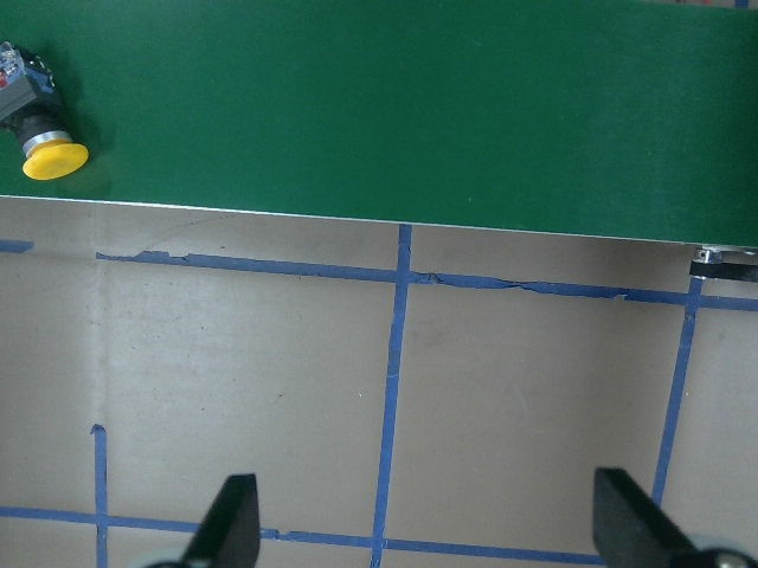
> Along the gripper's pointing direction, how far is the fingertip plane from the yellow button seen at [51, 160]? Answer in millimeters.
192 mm from the fingertips.
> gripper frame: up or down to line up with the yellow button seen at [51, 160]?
It's up.
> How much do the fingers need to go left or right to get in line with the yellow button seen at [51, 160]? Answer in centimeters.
Should be 21.9 cm left.
